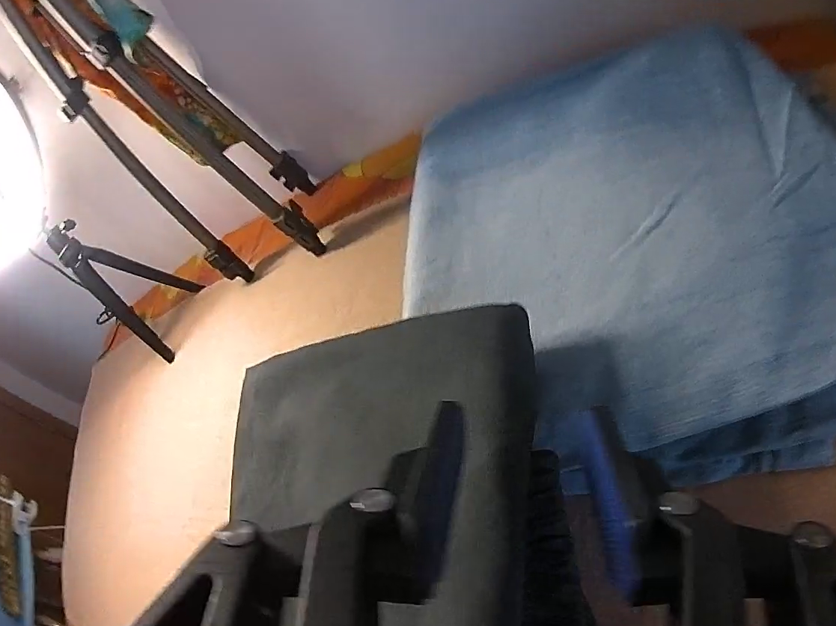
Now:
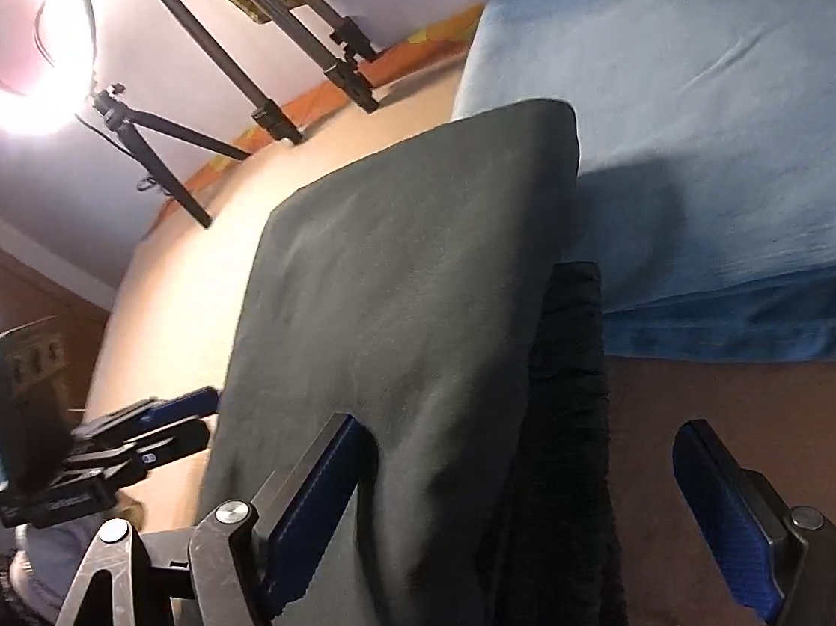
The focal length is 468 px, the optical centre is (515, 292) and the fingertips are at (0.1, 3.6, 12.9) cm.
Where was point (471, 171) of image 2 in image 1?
[444, 374]
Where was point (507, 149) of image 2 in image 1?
[476, 362]
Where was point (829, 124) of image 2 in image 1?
[737, 292]
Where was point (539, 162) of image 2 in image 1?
[504, 370]
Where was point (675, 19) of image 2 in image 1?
[600, 181]
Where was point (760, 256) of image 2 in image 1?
[682, 421]
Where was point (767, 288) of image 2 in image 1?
[689, 438]
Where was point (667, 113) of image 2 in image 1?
[599, 286]
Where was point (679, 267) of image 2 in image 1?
[620, 436]
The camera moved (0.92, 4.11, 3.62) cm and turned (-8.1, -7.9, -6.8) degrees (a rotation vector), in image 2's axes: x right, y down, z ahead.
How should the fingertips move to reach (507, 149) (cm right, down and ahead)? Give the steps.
Match in image 1: (476, 362)
Lens distortion: small
Without the rotation = (476, 362) rotated by (8.1, 7.9, 6.8) degrees = (537, 294)
Disparity in y = 294 − 149 = 145 px
Pixels from centre = 294 − 292 = 2 px
Depth = (focal length × move down − pixels from centre × move ahead) / disparity = (468 × 4.11 − 2 × 3.62) / 145 = (1923.48 − 7.24) / 145 = 1916.24 / 145 = 13.2 cm
Right of the camera ≈ -0.3 cm
Down from the camera ≈ -4.2 cm
From the fingertips = (right, down, depth) − fingertips = (-0.3, -4.2, 13.2) − (0.1, 3.6, 12.9) = (-0.4, -7.8, 0.3) cm
Between the fingers? no
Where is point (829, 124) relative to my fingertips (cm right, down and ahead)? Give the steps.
Match in image 1: (737, 292)
Lens distortion: too large to triangulate
Depth by eye ≈ 11.5 cm
Right of the camera ≈ 9.8 cm
Down from the camera ≈ -5.3 cm
From the fingertips = (right, down, depth) − fingertips = (9.8, -5.3, 11.5) − (0.1, 3.6, 12.9) = (9.7, -8.9, -1.4) cm
Between the fingers? no
